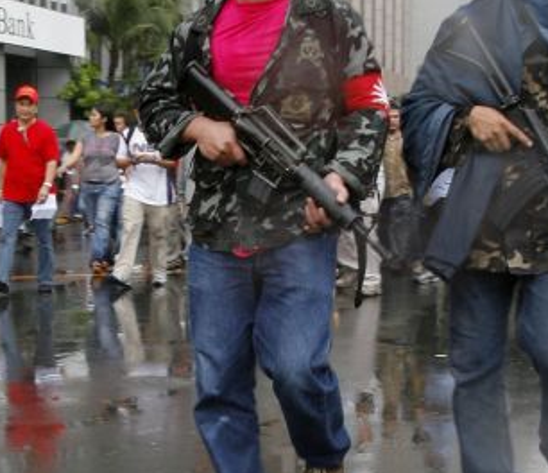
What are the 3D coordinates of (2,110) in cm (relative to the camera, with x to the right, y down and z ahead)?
(-686, -319, 3115)

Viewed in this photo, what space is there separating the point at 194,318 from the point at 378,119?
89 centimetres

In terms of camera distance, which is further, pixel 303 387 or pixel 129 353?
pixel 129 353

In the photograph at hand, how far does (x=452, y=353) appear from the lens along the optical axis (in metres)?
4.31

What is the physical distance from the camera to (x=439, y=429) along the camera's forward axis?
18.8 feet

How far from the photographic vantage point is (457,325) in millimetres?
4278

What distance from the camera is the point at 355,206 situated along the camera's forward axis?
13.3ft

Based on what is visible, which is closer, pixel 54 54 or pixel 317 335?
pixel 317 335

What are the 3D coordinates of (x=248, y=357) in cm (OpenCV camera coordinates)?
(-9, 39, 409)

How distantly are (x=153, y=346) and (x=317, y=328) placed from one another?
434 centimetres

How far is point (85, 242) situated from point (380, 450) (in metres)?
12.5

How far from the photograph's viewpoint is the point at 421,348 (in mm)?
8074

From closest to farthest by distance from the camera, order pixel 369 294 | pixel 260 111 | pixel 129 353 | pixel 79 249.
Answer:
pixel 260 111 → pixel 129 353 → pixel 369 294 → pixel 79 249

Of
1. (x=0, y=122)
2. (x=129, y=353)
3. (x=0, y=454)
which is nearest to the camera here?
(x=0, y=454)

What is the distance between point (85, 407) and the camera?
624 cm

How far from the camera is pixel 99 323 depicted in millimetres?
9261

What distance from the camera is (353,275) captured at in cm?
1137

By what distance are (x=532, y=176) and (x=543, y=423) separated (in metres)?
0.84

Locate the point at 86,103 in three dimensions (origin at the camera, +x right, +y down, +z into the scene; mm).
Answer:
(-5124, -3652, 33856)

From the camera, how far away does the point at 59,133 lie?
27.9 metres

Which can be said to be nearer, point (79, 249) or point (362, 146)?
point (362, 146)

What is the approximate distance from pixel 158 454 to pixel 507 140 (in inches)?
84.2

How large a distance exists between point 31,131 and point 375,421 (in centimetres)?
618
